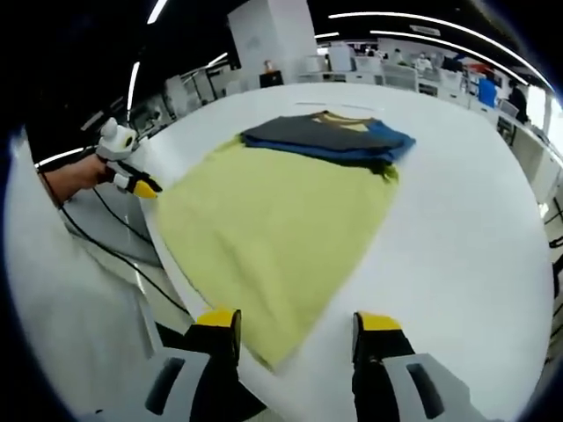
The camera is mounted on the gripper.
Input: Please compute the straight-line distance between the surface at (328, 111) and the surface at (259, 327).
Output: 50.4 centimetres.
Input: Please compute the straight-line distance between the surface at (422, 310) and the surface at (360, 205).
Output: 11.8 centimetres.
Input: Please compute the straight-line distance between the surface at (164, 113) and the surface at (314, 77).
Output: 460.0 centimetres.
